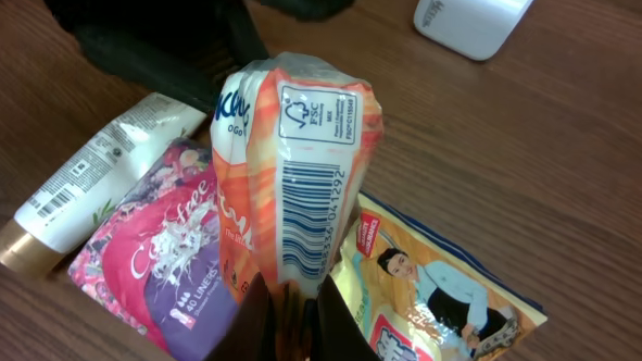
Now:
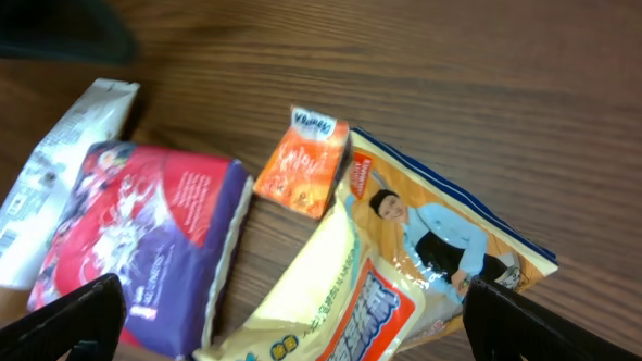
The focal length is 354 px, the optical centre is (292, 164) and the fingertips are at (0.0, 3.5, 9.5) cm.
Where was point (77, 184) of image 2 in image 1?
[153, 170]
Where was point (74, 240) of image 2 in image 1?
[134, 224]
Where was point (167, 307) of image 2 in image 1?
[206, 322]
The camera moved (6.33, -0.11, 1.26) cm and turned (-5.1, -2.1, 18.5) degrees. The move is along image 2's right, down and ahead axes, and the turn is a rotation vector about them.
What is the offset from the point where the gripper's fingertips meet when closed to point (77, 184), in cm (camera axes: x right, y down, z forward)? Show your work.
Match in image 1: (153, 170)
Lens distortion: small
Corrected for the turn = (153, 170) rotated by (5.1, 2.1, -18.5) degrees = (172, 180)
Disparity in x = 172 - 77 = 95 px
Pixels from centre = 172 - 292 = -120 px
Depth = (focal length * move right - pixels from centre * move ahead) / disparity = (354 * 6.33 - (-120) * 1.26) / 95 = (2240.82 - (-151.2)) / 95 = 2392.02 / 95 = 25.2 cm
Right of the camera ~ -15.5 cm
Down from the camera ~ 1.4 cm
Offset = (right, down, depth) - fingertips = (-15.5, 1.4, 25.2) - (0.0, 3.5, 9.5) = (-15.5, -2.1, 15.7) cm
Would closing now pinch that exact spot? no
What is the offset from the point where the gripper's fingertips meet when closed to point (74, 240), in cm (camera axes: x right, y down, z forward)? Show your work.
Match in image 1: (134, 224)
Lens distortion: small
Corrected for the turn = (134, 224) rotated by (5.1, 2.1, -18.5) degrees = (173, 235)
Disparity in x = 173 - 74 = 99 px
Pixels from centre = 173 - 292 = -119 px
Depth = (focal length * move right - pixels from centre * move ahead) / disparity = (354 * 6.33 - (-119) * 1.26) / 99 = (2240.82 - (-149.94)) / 99 = 2390.76 / 99 = 24.1 cm
Right of the camera ~ -15.0 cm
Down from the camera ~ 5.2 cm
Offset = (right, down, depth) - fingertips = (-15.0, 5.2, 24.1) - (0.0, 3.5, 9.5) = (-15.0, 1.7, 14.6) cm
Would closing now pinch that exact spot? no
